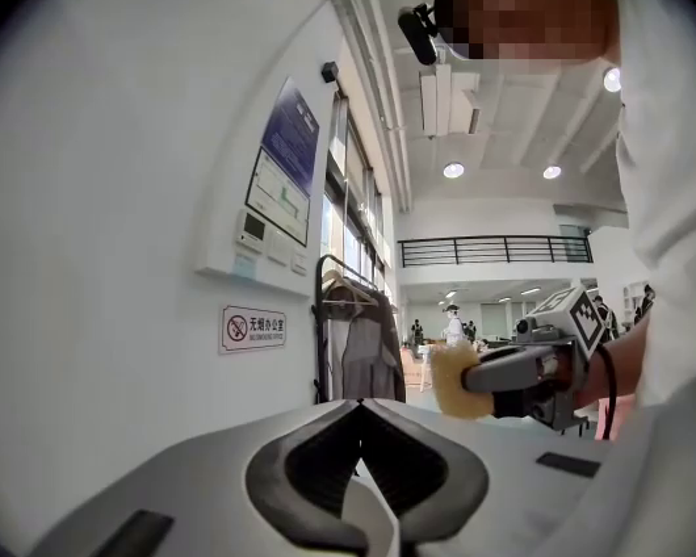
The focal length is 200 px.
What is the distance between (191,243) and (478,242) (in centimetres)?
575.5

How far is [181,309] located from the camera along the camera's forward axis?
0.324 meters

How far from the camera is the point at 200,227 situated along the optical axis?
0.377m

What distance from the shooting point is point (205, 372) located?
345 millimetres

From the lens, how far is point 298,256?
67.3 centimetres

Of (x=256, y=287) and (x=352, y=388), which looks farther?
(x=352, y=388)

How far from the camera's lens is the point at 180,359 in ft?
0.985

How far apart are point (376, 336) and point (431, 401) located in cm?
242.9

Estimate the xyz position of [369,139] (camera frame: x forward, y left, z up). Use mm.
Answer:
(3352, -377, 2608)

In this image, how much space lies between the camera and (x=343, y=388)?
2.903ft

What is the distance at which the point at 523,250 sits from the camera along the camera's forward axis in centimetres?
414.7

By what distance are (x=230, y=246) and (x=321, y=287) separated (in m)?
0.434

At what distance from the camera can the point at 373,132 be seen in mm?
3179

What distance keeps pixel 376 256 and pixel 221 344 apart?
11.003 feet

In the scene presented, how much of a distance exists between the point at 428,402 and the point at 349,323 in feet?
8.124

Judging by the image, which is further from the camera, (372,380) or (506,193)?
(506,193)

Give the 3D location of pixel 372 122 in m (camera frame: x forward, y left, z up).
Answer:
(2.985, -0.385, 2.699)

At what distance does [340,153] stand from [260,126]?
198.3cm

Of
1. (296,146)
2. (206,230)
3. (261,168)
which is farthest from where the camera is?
(296,146)

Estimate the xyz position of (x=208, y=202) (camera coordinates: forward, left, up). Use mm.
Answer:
(391, 315, 177)

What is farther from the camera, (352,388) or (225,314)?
(352,388)

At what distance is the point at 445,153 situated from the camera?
13.993 ft

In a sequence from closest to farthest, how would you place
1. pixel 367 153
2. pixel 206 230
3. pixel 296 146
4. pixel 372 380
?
pixel 206 230 → pixel 296 146 → pixel 372 380 → pixel 367 153
